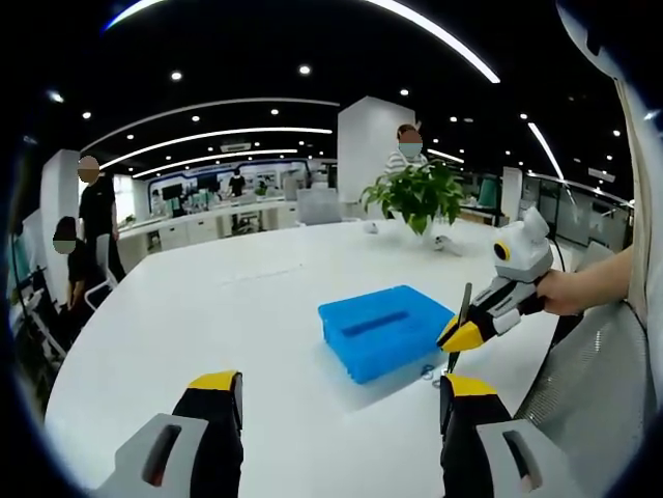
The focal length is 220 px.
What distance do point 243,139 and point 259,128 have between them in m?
0.688

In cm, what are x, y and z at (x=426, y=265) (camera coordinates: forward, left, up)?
(62.8, -24.4, 1.3)

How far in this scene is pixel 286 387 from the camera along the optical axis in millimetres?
233

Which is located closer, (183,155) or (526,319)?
(526,319)

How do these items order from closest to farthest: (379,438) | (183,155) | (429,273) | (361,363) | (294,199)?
1. (379,438)
2. (361,363)
3. (429,273)
4. (294,199)
5. (183,155)

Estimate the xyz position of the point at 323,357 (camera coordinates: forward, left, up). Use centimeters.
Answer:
(28.7, 2.9, -12.2)

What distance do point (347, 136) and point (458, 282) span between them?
3.400m

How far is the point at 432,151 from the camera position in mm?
4249

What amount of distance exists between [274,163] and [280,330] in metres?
5.033

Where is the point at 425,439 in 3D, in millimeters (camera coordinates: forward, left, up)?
(162, -81, -171)

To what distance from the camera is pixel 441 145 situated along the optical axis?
4.052 m

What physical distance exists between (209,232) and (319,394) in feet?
8.381

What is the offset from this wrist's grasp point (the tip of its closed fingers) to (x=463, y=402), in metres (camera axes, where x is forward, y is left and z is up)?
(-0.041, -0.050, -0.001)

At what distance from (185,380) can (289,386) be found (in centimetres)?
15.2

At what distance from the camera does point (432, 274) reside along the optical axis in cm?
55.9

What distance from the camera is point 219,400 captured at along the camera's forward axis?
2.68 inches

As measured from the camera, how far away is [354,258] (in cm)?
67.3

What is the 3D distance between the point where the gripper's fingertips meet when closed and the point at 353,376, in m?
0.142

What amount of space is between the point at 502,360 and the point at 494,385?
0.192 ft

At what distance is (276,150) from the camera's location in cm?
435.9

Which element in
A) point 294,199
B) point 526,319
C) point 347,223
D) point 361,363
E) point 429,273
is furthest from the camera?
point 294,199

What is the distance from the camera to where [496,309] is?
201 mm

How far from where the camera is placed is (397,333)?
0.330 m

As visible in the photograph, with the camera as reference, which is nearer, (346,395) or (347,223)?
(346,395)

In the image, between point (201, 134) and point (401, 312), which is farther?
point (201, 134)

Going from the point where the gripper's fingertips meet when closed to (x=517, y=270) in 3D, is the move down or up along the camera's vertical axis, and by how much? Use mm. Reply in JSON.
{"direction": "up", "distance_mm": 58}

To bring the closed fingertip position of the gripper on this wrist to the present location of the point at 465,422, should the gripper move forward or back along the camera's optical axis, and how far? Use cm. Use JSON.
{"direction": "back", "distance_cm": 5.5}
